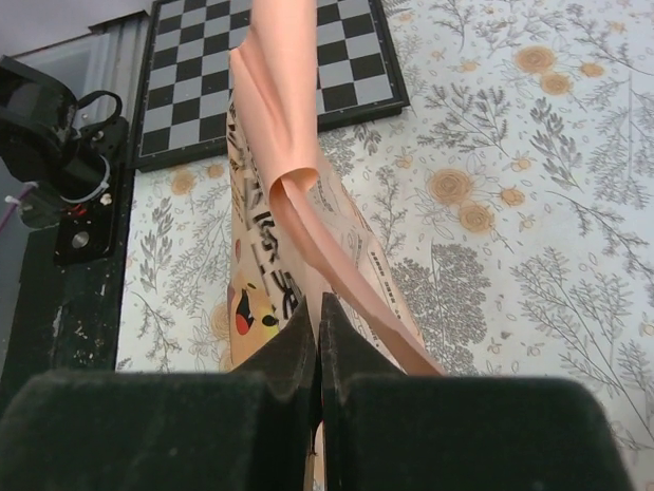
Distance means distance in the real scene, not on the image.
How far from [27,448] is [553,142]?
0.445 metres

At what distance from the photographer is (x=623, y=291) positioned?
1.050ft

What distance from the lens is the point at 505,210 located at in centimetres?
37.0

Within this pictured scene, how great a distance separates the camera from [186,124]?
0.471 meters

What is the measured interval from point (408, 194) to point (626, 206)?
0.183 meters

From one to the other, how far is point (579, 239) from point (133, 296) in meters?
0.411

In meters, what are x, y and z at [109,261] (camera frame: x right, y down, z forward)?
(-0.232, 0.017, 0.438)

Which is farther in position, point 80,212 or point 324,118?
point 80,212

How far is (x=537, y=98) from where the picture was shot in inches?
16.39

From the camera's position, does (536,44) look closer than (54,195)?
Yes

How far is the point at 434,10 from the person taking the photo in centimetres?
50.4

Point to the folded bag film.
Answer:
(277, 150)

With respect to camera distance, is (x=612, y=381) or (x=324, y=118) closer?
(x=612, y=381)

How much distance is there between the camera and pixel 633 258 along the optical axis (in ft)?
1.081

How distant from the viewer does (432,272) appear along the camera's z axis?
0.357m

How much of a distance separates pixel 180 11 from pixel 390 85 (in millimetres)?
348

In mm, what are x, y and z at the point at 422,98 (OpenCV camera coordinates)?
(102, -158, 446)

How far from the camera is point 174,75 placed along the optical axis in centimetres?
51.5
